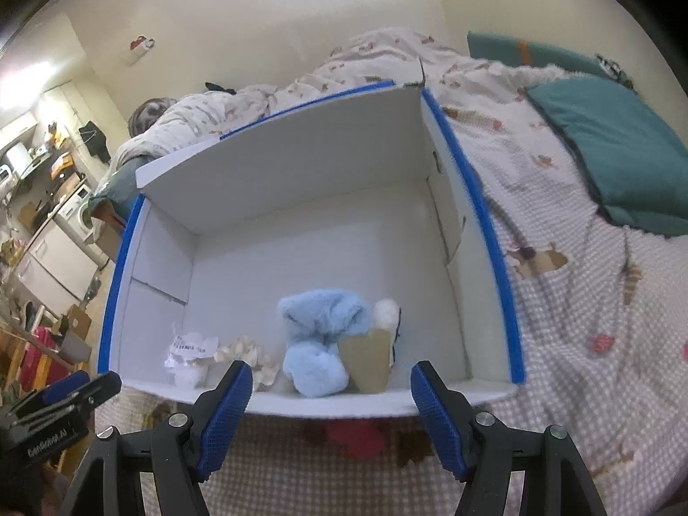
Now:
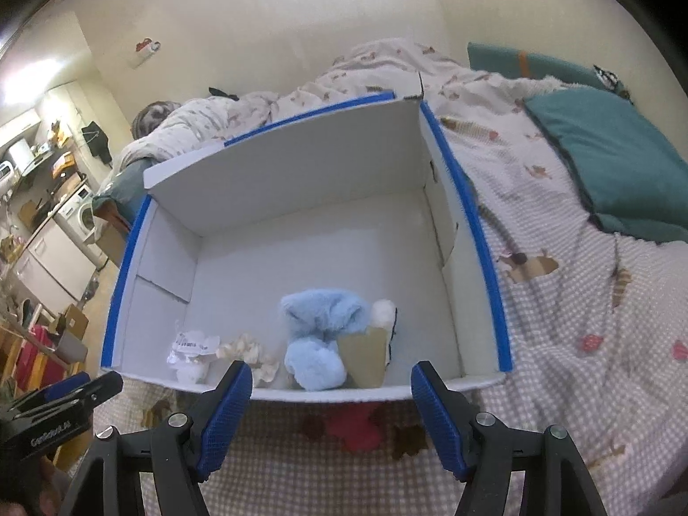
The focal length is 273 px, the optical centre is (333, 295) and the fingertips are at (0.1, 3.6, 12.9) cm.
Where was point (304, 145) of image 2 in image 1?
[301, 137]
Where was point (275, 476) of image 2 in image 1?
[277, 482]
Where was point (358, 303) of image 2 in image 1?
[359, 304]
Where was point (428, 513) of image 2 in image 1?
out of view
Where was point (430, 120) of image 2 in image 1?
[433, 107]
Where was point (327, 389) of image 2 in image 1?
[328, 395]
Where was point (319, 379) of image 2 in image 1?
[319, 385]
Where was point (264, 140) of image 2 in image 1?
[261, 133]
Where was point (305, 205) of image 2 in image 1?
[304, 199]
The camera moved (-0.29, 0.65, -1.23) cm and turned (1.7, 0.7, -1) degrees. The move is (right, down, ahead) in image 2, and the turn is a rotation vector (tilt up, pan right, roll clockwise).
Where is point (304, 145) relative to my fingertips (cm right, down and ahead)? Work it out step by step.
Same point in image 1: (301, 137)
Lens distortion: too large to triangulate
Depth by eye: about 24.0 cm
Right of the camera: about -2.9 cm
Down from the camera: about -14.9 cm
From the fingertips = (right, down, depth) - fingertips = (-2.9, -14.9, 24.0) - (0.1, 3.6, 12.9) = (-3.0, -18.5, 11.1) cm
Would the fingertips close on that exact spot? no
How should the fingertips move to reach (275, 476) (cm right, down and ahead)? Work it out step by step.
Same point in image 1: (277, 482)
Lens distortion: too large to triangulate
Depth by eye: about 19.3 cm
Right of the camera: about -5.0 cm
Down from the camera: about 15.5 cm
From the fingertips = (right, down, depth) - fingertips = (-5.0, 15.5, 19.3) - (0.1, 3.6, 12.9) = (-5.1, 11.9, 6.4) cm
Would the fingertips close on that exact spot? no
